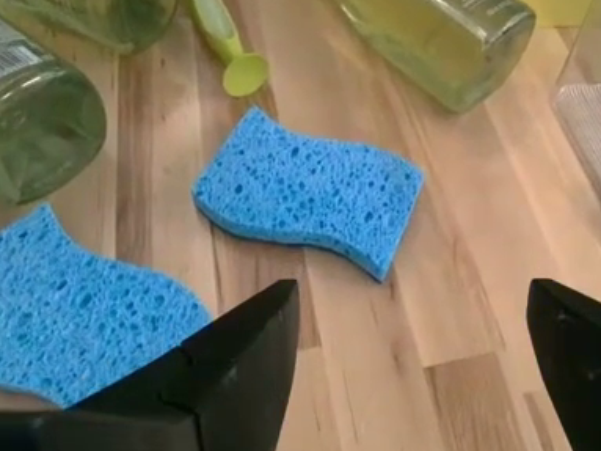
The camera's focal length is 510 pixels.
### Point to a blue sponge.
(309, 189)

